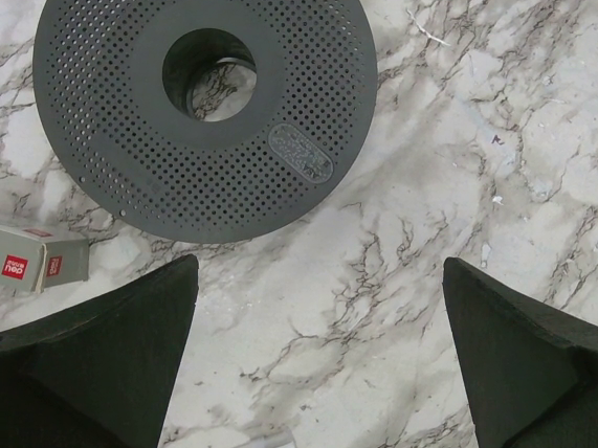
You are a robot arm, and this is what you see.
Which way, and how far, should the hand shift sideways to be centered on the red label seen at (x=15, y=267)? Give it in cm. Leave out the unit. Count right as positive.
-19.1

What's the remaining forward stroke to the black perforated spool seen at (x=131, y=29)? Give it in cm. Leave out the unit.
15.3

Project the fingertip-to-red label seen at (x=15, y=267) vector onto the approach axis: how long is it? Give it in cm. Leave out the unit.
5.4

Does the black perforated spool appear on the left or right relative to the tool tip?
left

